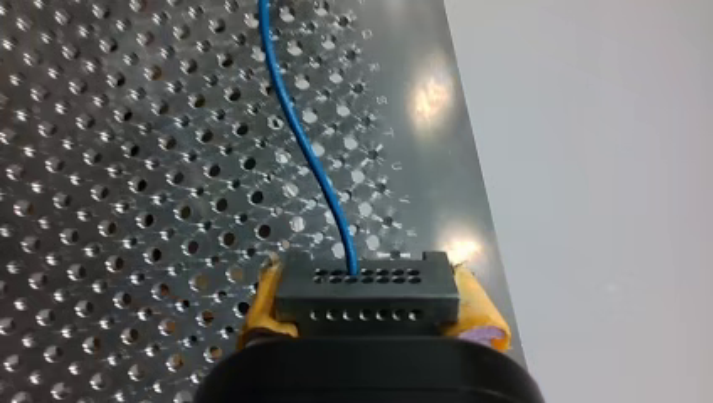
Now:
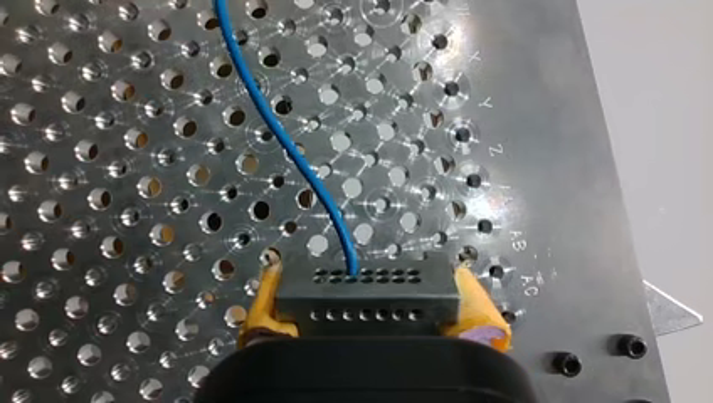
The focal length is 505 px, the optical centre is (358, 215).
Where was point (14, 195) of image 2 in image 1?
[74, 370]
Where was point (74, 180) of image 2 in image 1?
[121, 358]
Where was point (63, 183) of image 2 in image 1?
[112, 361]
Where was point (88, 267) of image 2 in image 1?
out of view
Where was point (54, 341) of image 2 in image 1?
out of view
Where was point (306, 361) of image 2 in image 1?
on the gripper
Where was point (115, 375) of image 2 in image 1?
out of view
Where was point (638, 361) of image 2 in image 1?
out of view
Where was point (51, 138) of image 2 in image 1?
[104, 327]
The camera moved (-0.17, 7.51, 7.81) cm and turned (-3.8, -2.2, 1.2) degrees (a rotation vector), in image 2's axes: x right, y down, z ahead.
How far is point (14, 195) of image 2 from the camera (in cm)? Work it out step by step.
Match in image 1: (74, 370)
Lens distortion: small
Corrected for the turn = (74, 370) rotated by (3.8, 2.2, -1.2) degrees = (107, 337)
Shift in y = 337 − 195 = 142 px
Pixels from centre = 337 − 215 = 122 px
Depth = (focal length × move down − pixels from centre × move ahead) / shift = (505 × 7.51 − 122 × 7.81) / 142 = (3792.55 − 952.82) / 142 = 2839.73 / 142 = 20.0 cm
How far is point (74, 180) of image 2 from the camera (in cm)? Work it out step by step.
Match in image 1: (121, 358)
Lens distortion: small
Corrected for the turn = (121, 358) rotated by (3.8, 2.2, -1.2) degrees = (150, 325)
Shift in y = 325 − 180 = 145 px
Pixels from centre = 325 − 215 = 110 px
Depth = (focal length × move down − pixels from centre × move ahead) / shift = (505 × 7.51 − 110 × 7.81) / 145 = (3792.55 − 859.1) / 145 = 2933.45 / 145 = 20.2 cm
